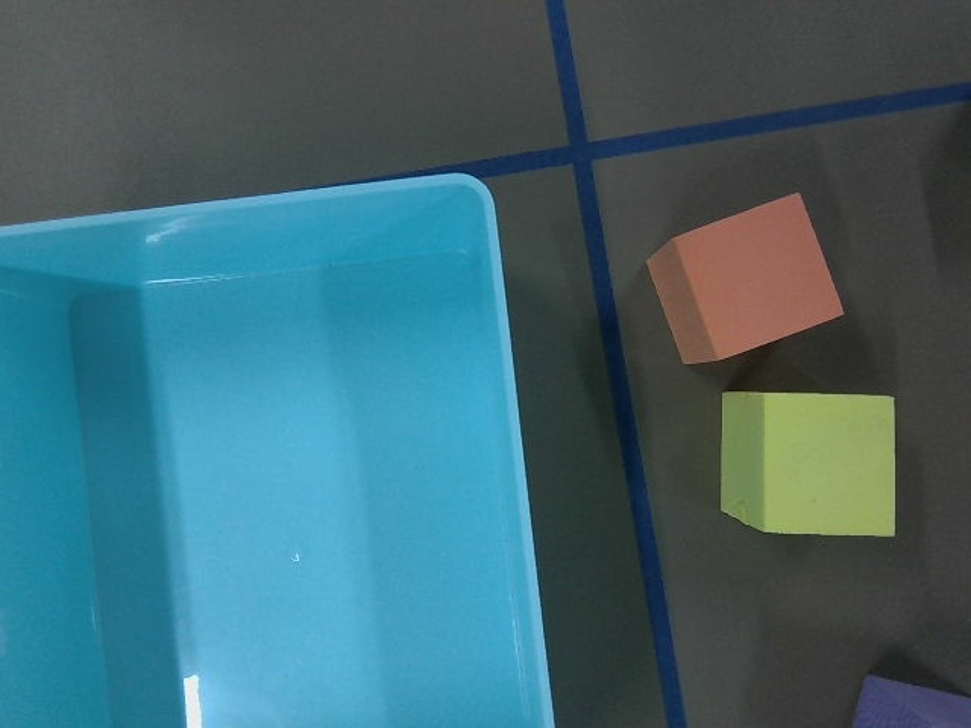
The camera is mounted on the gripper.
I'm about to grab the orange cube @ <744, 281>. How wide is it? (Unit: inches) No need to be exact.
=> Approximately 3 inches.
